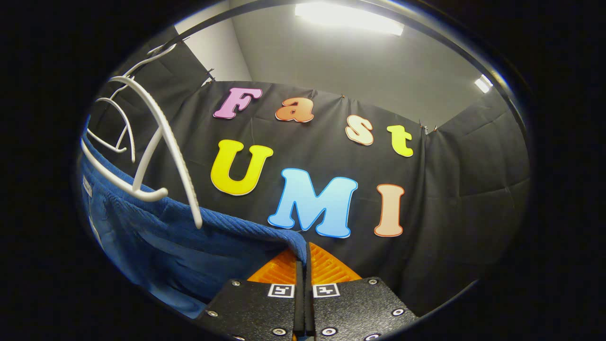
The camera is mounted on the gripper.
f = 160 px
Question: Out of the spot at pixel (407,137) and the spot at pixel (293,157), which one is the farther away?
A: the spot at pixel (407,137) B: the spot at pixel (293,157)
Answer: A: the spot at pixel (407,137)

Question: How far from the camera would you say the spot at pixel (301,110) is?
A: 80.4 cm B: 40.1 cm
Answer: A: 80.4 cm

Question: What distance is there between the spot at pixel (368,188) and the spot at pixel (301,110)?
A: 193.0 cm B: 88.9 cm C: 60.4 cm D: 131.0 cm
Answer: C: 60.4 cm

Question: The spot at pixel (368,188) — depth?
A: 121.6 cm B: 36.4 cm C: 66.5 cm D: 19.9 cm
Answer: C: 66.5 cm

